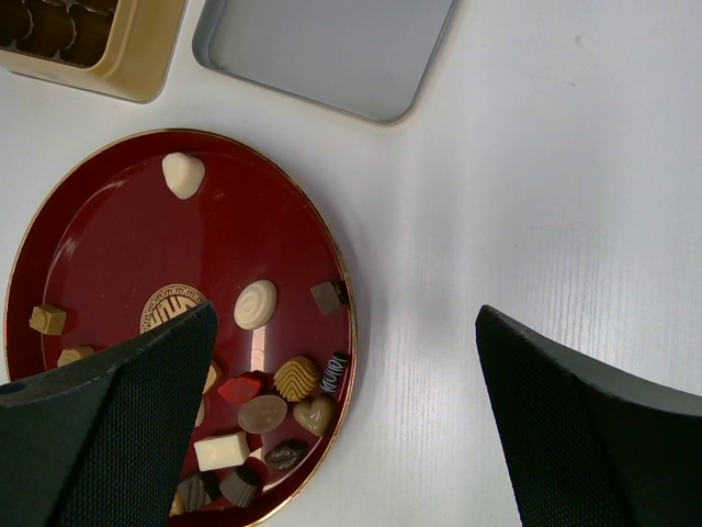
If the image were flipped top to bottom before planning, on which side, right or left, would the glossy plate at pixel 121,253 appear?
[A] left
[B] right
A
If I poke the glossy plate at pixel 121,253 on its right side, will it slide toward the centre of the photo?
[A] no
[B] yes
A
